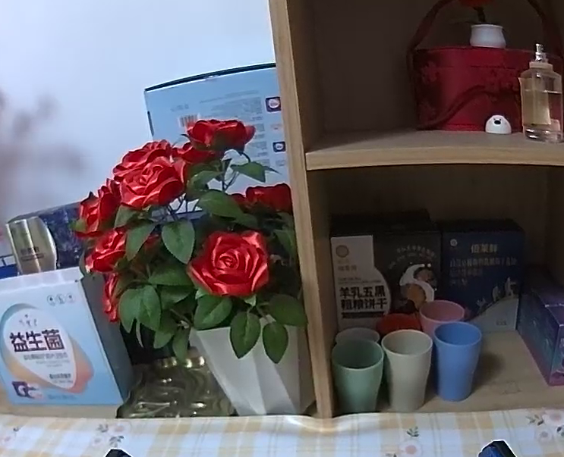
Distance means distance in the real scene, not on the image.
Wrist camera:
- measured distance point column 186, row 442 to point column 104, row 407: 230 mm.
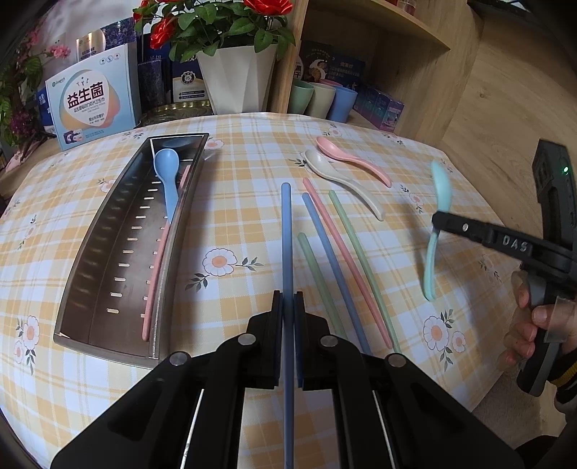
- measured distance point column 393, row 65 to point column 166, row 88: 736 mm.
